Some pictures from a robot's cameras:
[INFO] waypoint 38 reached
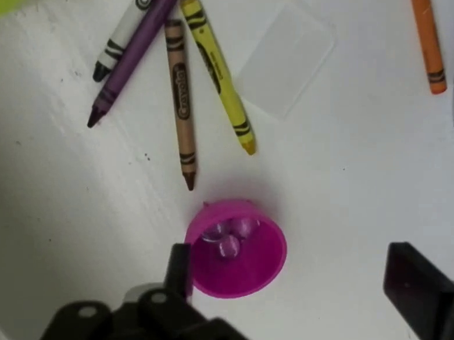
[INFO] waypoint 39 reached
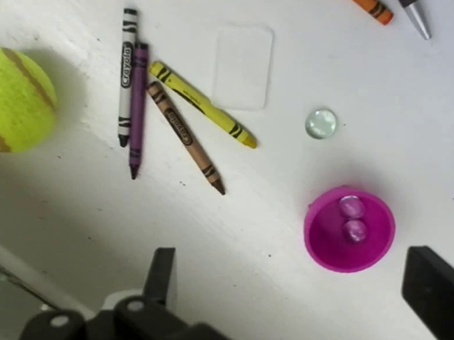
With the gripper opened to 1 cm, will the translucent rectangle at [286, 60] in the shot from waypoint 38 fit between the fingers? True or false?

False

